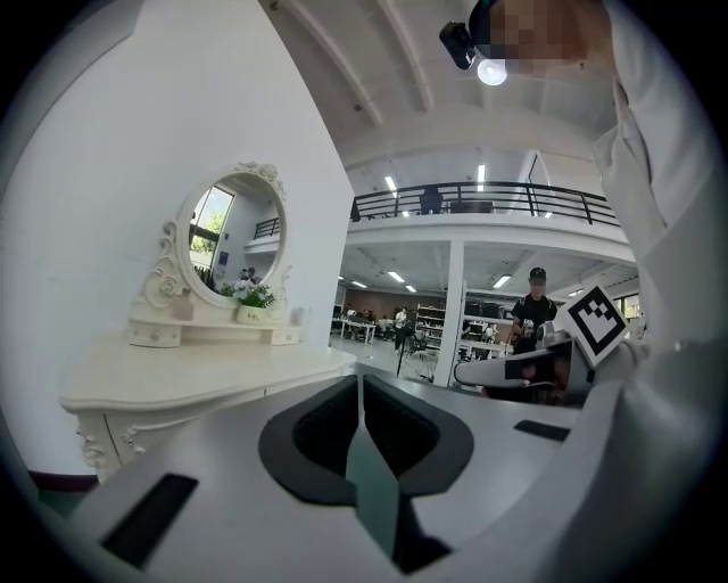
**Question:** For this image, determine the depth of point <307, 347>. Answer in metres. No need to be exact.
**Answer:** About 0.82 m from the camera.

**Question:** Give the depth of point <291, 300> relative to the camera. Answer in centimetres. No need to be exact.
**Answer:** I'd estimate 94 cm.

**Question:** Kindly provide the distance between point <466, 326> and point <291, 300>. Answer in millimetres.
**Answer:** roughly 2929 mm

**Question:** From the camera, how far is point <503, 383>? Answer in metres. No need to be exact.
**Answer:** It's about 0.12 m away.

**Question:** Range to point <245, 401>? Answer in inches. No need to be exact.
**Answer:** 13 in.

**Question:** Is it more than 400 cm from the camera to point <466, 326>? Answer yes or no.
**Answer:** no

